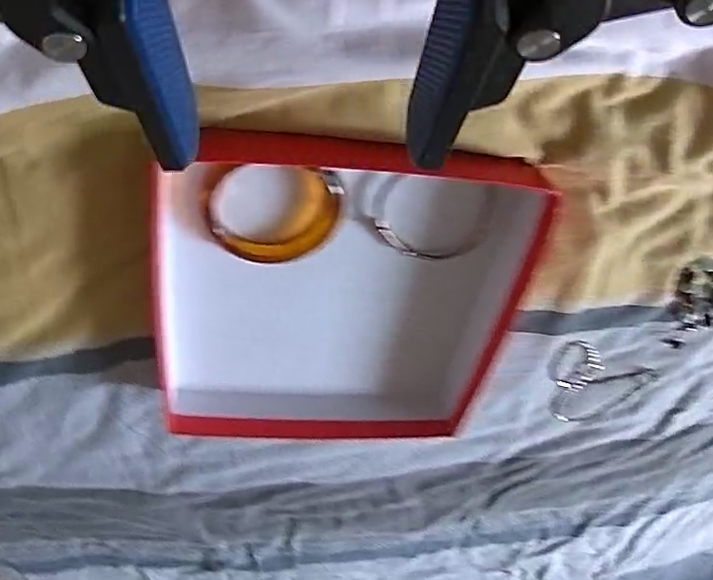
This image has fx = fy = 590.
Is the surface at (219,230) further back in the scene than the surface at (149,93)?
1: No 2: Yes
2
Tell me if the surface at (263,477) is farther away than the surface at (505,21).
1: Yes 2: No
1
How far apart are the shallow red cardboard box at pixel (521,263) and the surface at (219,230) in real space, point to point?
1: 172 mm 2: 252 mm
1
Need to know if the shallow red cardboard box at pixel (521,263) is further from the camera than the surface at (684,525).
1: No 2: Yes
1
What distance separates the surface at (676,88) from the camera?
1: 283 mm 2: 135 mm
1
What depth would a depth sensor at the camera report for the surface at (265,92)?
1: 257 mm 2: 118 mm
1
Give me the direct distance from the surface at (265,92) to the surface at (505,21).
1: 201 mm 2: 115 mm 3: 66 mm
1
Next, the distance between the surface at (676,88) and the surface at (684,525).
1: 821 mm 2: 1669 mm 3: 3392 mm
1
